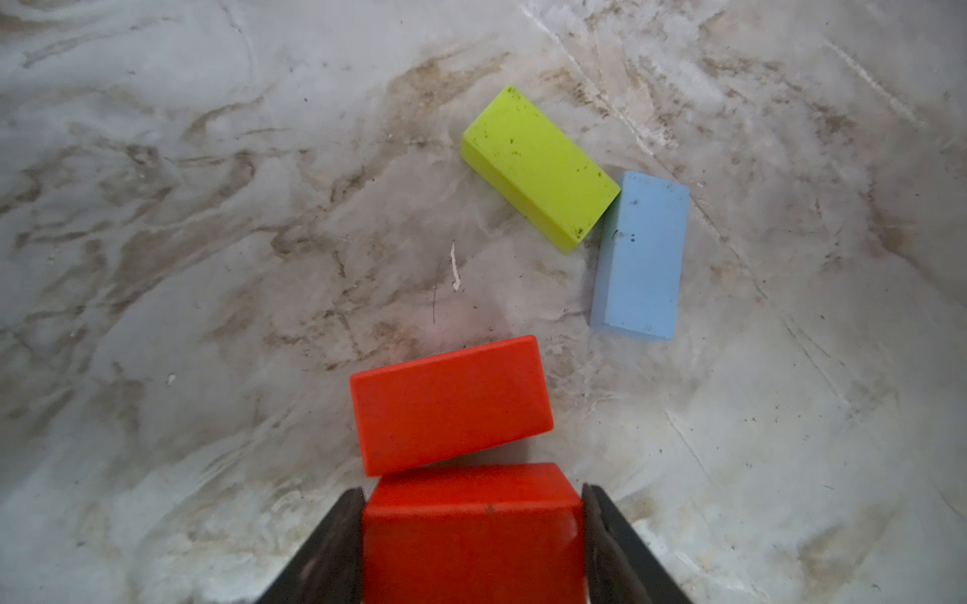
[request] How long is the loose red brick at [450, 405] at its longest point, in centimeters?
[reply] Roughly 5.9 cm.
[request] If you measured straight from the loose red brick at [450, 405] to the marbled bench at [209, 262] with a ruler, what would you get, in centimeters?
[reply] The distance is about 10.6 cm.
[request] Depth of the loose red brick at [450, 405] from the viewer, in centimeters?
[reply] 10.5 cm, roughly.
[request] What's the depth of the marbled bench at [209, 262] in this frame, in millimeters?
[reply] The depth is 129 mm.
